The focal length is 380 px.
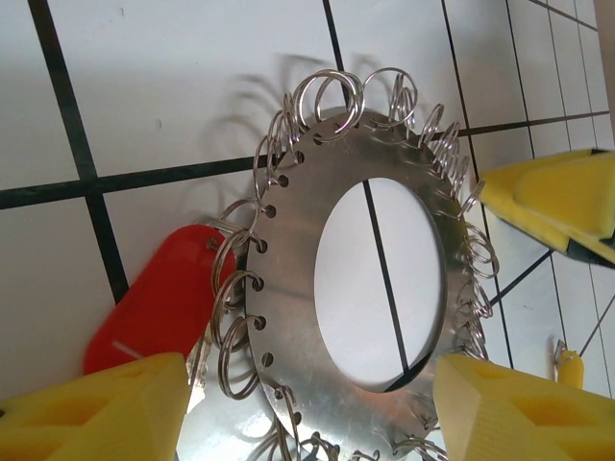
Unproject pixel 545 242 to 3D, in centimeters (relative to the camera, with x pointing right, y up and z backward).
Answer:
(13.8, -0.6, -21.8)

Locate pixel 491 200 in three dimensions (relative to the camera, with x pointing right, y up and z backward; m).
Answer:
(0.105, 0.018, -0.213)

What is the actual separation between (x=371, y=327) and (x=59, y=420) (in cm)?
10.9

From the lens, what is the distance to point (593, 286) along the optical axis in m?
0.363

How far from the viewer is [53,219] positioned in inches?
3.33

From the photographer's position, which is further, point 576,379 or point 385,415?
point 576,379

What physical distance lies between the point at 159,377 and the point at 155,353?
1.6 cm

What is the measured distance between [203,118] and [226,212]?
0.092 feet

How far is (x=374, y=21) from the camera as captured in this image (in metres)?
0.168

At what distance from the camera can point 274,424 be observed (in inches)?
4.66

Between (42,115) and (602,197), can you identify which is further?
(602,197)

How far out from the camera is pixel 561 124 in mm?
339

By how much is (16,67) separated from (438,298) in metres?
0.177

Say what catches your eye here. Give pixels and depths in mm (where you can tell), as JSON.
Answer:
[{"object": "red tag", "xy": [155, 307], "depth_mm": 94}, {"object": "keyring", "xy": [375, 289]}]

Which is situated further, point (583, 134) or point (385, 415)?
point (583, 134)

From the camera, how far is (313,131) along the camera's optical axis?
137mm

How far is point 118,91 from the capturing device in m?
0.096

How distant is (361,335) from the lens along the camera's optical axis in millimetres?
147
